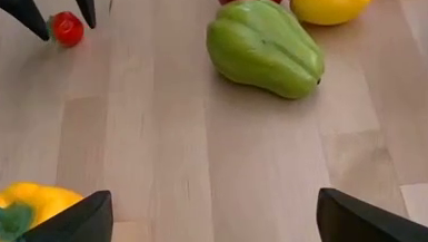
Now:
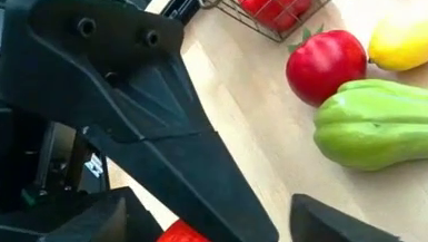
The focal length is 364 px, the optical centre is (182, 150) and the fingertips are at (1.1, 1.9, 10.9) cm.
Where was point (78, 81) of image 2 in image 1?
out of view
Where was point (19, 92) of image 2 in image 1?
out of view
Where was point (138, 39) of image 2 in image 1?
out of view
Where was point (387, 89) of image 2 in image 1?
[287, 18]
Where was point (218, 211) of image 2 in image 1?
out of view
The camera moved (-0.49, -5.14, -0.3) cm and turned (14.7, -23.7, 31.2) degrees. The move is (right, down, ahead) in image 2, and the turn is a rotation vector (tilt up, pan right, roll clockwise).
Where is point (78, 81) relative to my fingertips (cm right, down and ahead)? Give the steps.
In image 1: out of view, so can't triangulate
Depth by eye ≈ 9.5 cm
Right of the camera = (x - centre x) · depth / focal length = (78 - 182) · 9.5 / 364 = -2.7 cm
Down from the camera = (y - centre y) · depth / focal length = (81 - 150) · 9.5 / 364 = -1.8 cm
Offset = (right, down, depth) - fingertips = (-2.7, -1.8, 9.5) - (1.1, 1.9, 10.9) = (-3.8, -3.7, -1.4) cm
Between the fingers? no
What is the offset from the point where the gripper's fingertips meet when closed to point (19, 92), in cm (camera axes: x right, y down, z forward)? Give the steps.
In image 1: out of view, so can't triangulate
Depth by eye ≈ 9.8 cm
Right of the camera = (x - centre x) · depth / focal length = (19 - 182) · 9.8 / 364 = -4.4 cm
Down from the camera = (y - centre y) · depth / focal length = (92 - 150) · 9.8 / 364 = -1.6 cm
Offset = (right, down, depth) - fingertips = (-4.4, -1.6, 9.8) - (1.1, 1.9, 10.9) = (-5.5, -3.5, -1.1) cm
Between the fingers? no
